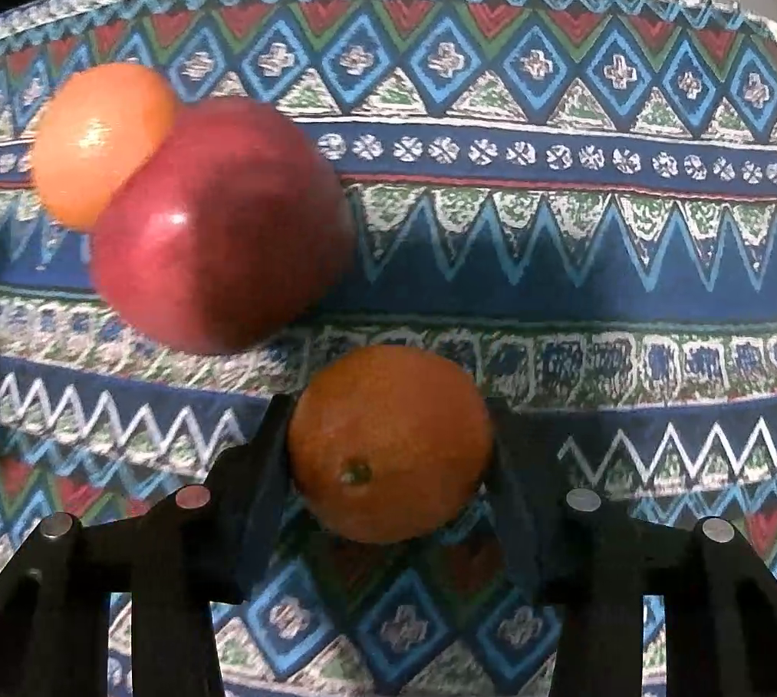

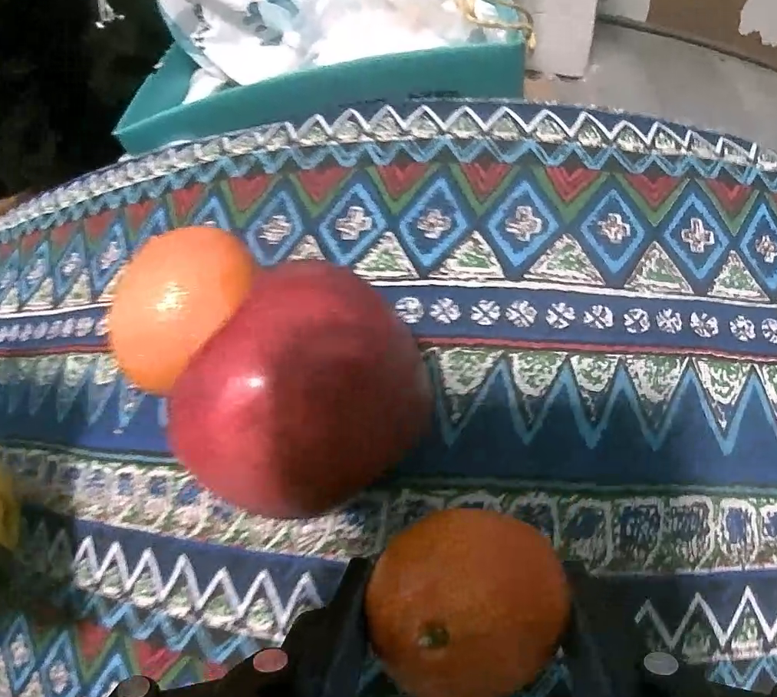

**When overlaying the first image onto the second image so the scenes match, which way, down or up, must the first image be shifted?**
Down

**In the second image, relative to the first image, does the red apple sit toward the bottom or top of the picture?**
Bottom

